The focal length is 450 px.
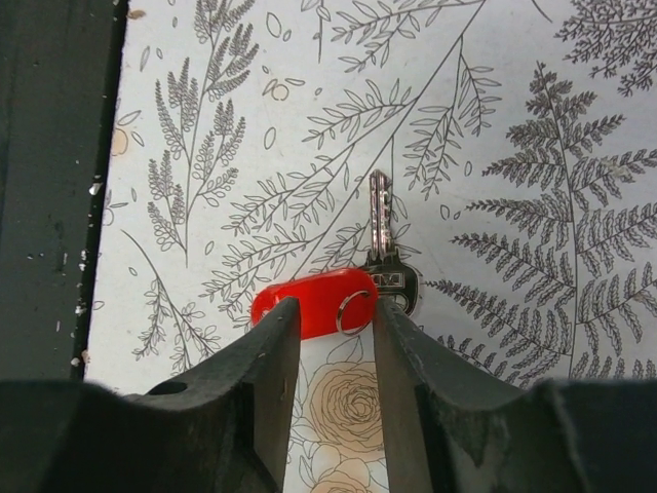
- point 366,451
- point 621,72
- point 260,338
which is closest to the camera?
point 260,338

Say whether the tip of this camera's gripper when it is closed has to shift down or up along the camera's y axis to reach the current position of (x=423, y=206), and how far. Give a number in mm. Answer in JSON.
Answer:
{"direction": "up", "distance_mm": 34}

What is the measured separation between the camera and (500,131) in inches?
5.92

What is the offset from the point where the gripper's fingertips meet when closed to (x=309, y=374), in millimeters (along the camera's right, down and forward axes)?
(-10, 29, 20)

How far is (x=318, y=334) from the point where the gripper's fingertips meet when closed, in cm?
1.8

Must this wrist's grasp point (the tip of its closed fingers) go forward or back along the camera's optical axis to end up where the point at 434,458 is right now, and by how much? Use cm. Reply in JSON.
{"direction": "back", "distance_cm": 9.4}

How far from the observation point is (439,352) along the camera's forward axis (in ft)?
0.308

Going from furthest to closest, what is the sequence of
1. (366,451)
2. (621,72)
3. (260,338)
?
(366,451) → (621,72) → (260,338)

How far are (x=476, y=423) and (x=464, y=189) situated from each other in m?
0.121

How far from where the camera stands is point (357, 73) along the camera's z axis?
0.156 metres

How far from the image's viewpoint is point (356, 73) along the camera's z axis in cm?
15.6

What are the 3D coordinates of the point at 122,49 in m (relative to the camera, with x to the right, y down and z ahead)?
(-0.077, -0.074, 0.168)

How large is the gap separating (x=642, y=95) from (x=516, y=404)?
0.151 m

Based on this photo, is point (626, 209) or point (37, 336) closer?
point (626, 209)

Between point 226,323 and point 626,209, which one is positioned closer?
point 626,209

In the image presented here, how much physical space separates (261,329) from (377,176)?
2.85 inches

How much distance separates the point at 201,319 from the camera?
17.4cm

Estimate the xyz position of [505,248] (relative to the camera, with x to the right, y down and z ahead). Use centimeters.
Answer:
(6.2, 0.1, 15.4)

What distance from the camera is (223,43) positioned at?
0.531 feet

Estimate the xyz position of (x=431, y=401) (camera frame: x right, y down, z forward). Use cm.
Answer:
(1.5, 2.3, 6.4)

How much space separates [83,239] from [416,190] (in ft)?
0.430

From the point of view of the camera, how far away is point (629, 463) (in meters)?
0.029

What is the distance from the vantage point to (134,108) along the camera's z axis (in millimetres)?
169

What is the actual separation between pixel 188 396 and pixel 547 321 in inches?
5.17

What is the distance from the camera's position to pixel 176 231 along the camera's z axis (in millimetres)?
172

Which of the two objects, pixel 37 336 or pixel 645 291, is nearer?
pixel 645 291

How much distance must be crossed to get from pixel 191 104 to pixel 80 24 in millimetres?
53
